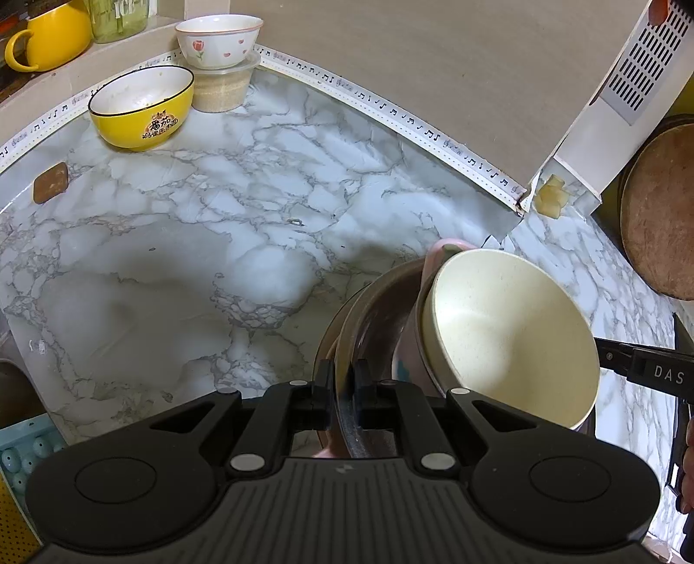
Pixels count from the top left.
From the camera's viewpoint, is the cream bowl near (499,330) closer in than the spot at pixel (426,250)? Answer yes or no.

yes

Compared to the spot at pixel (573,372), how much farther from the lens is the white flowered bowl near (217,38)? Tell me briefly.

By about 0.112 meters.

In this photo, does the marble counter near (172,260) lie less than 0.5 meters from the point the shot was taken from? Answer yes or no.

yes

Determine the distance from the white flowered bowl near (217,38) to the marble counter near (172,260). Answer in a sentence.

They're about 0.253 meters apart.

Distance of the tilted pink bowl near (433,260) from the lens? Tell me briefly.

Around 0.171 meters.

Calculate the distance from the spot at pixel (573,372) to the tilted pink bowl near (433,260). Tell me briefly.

roughly 0.107 meters

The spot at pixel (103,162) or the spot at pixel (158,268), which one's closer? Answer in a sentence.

The spot at pixel (158,268) sits closer.

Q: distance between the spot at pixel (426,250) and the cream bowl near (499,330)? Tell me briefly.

About 0.148 meters apart.

